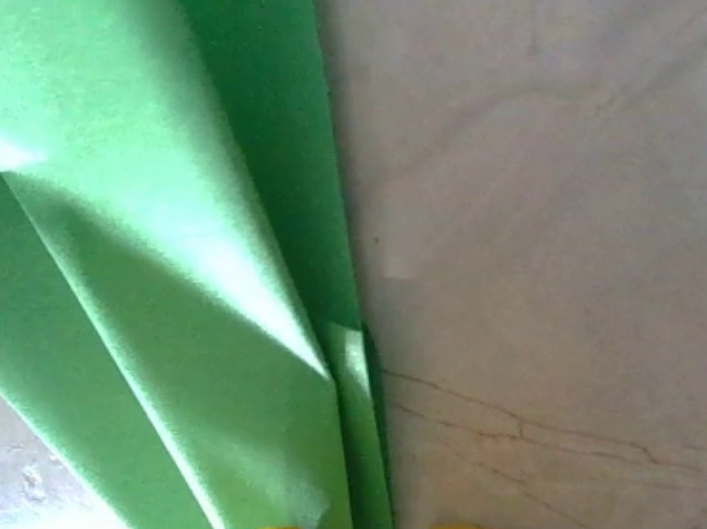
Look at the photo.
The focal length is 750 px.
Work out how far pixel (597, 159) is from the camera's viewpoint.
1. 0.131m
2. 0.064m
2.
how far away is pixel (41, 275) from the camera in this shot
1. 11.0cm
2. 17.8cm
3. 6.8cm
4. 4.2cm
1.
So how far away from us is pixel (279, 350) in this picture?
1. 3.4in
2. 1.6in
1.
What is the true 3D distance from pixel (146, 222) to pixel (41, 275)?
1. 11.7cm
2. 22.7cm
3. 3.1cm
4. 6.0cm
3.
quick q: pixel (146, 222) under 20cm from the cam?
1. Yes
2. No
1.
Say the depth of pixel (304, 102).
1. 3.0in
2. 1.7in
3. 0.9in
1.
